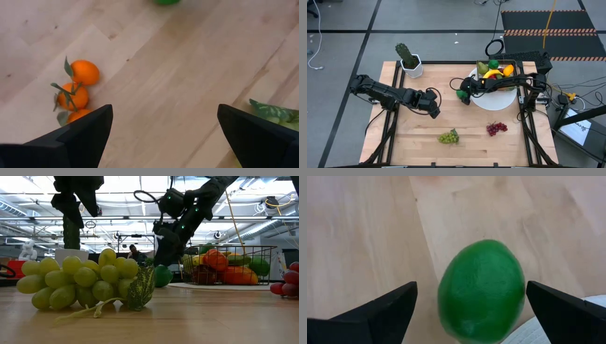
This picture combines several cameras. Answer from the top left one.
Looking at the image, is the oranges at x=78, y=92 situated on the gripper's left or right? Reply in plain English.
Relative to the end effector, the oranges at x=78, y=92 falls on the left.
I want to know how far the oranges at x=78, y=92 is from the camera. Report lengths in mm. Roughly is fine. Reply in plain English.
The camera is separated from the oranges at x=78, y=92 by 220 millimetres.
